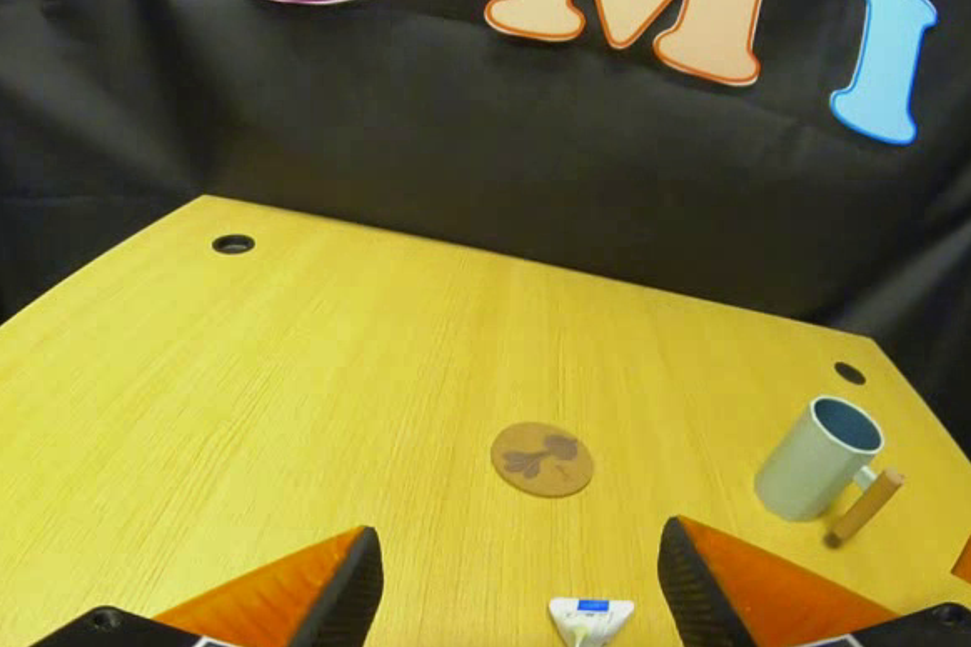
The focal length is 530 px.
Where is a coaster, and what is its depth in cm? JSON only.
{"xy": [543, 461], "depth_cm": 32.9}
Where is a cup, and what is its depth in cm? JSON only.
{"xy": [825, 452], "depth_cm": 30.3}
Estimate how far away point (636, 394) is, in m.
0.42
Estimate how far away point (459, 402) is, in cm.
36.2
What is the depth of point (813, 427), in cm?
31.1
